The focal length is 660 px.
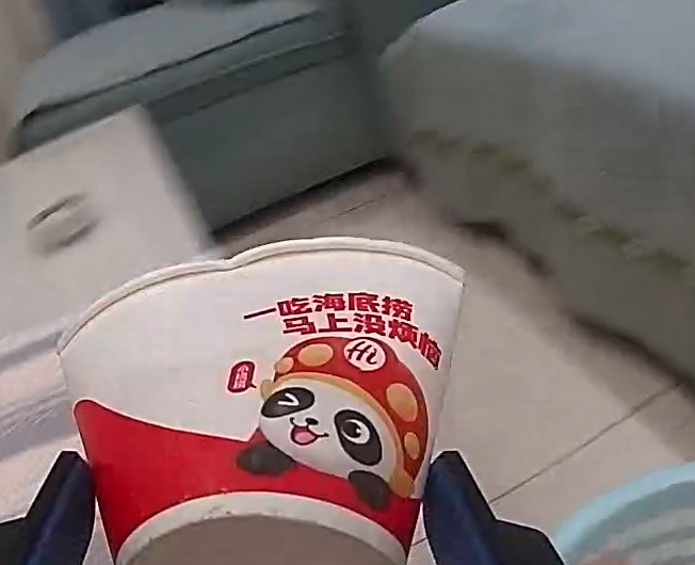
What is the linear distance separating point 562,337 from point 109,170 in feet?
2.227

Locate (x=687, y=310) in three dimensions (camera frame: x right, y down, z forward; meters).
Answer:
(0.404, 0.029, 0.705)

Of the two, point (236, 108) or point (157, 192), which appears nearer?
point (157, 192)

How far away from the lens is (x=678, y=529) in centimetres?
35.2

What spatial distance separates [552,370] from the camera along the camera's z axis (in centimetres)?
88.5

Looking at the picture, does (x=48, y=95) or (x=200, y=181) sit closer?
(x=48, y=95)

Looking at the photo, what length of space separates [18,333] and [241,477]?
0.506m

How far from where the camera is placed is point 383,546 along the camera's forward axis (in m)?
0.099

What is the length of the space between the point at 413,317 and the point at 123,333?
0.056 m

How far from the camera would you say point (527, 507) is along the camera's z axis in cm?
71.9

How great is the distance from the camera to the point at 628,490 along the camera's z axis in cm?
34.2

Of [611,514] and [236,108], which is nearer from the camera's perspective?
[611,514]

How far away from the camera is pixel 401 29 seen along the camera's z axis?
113.4cm

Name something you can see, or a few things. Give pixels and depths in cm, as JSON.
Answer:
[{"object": "panda paper cup", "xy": [268, 426], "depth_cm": 10.1}]

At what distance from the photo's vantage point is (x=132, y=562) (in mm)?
95

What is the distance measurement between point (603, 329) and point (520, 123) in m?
0.322

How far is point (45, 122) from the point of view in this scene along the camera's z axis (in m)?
1.095

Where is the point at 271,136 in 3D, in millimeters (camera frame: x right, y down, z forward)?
(-151, -296, 1310)
